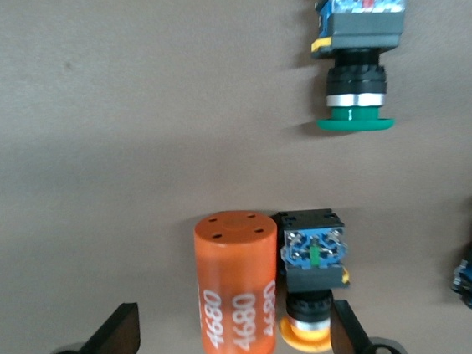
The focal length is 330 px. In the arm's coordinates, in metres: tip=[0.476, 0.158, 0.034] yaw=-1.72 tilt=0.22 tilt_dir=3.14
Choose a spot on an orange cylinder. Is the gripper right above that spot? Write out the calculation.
Orange cylinder: at (234, 241)
Where the gripper would land: (236, 301)
Offset right in the picture ≈ 0.000 m
Offset up in the picture ≈ 0.032 m
Picture right, in the arm's axes = (cos(yaw), sin(yaw)) = (cos(-1.72), sin(-1.72)) = (-0.149, -0.989)
Picture up, in the arm's axes = (-sin(yaw), cos(yaw)) = (0.989, -0.149)
Move = offset right × picture right + offset up × picture up = 0.000 × (-0.149, -0.989) + 0.032 × (0.989, -0.149) = (0.032, -0.005) m
New position = tip + move = (0.476, 0.158) + (0.032, -0.005) = (0.508, 0.153) m
Distance to move = √(0.032² + (-0.005)²) = 0.032 m
Lined up (within 0.02 m)? 0.032 ≥ 0.02, so no
